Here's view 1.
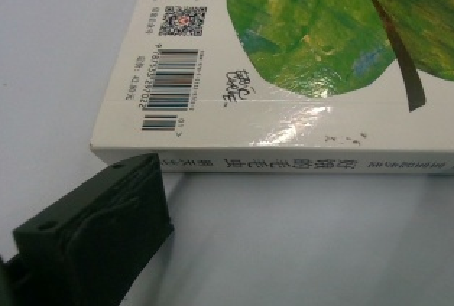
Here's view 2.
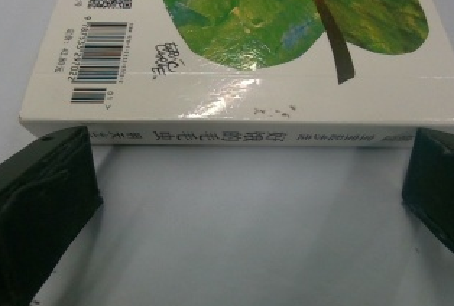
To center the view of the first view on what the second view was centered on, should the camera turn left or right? Right.
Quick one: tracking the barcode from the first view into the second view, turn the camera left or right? Left.
